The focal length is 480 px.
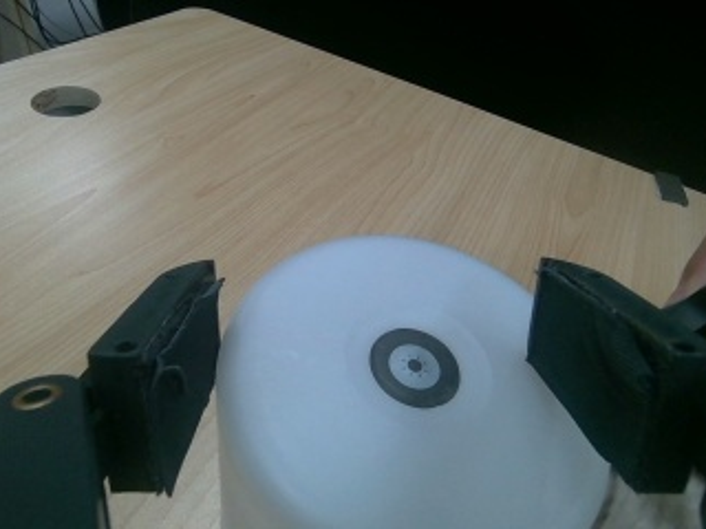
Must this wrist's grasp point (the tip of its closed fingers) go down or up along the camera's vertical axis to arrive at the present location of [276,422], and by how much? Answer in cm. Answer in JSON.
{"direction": "down", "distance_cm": 1.8}

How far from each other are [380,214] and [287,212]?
6.3cm

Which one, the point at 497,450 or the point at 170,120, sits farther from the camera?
the point at 170,120

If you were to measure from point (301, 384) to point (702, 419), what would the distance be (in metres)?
0.057

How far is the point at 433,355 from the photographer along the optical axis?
9.1cm

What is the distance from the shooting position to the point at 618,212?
0.382 metres

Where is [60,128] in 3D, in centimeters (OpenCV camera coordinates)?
(-21.3, -9.9, 33.4)

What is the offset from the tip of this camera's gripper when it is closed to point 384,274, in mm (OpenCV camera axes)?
(4, -5, -11)

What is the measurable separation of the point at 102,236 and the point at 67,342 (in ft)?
0.243

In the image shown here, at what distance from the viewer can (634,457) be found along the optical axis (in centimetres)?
6.8

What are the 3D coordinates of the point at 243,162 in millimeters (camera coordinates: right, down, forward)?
(-80, -75, 345)

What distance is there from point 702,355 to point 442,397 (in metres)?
0.039

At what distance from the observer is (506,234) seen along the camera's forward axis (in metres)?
0.338

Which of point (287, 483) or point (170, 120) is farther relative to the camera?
point (170, 120)

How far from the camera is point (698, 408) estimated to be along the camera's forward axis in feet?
0.212

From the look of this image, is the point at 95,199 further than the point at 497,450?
Yes

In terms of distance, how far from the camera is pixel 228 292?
0.846ft

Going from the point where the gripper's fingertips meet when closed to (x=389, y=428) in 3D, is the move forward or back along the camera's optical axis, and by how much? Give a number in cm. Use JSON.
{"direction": "back", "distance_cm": 3.4}

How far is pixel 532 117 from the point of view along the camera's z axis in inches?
22.52

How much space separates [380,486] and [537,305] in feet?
0.146

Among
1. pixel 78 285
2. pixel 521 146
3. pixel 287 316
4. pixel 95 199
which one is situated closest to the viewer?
pixel 287 316

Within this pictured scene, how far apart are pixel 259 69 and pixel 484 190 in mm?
244

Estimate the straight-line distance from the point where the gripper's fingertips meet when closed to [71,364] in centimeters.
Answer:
16.9

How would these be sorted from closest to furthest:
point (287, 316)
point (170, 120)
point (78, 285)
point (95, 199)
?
point (287, 316)
point (78, 285)
point (95, 199)
point (170, 120)

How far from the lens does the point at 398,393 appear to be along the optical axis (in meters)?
0.085

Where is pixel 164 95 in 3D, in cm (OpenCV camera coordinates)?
(-15.8, -14.2, 39.1)

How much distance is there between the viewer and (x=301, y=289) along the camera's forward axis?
0.317ft
